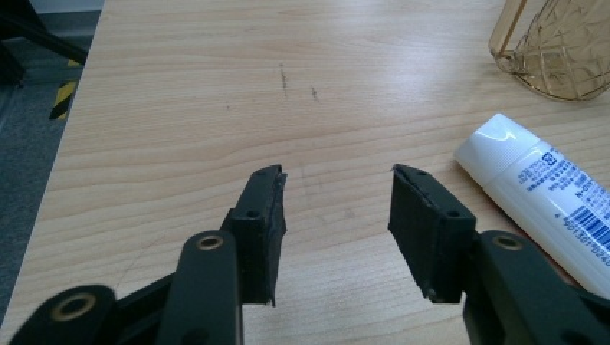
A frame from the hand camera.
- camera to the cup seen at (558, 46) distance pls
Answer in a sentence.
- The camera is 224 mm from the cup seen at (558, 46).
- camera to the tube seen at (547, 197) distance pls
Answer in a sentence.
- The camera is 151 mm from the tube seen at (547, 197).
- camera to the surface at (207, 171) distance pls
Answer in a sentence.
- The camera is 190 mm from the surface at (207, 171).
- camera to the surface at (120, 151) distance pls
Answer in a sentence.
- The camera is 196 mm from the surface at (120, 151).
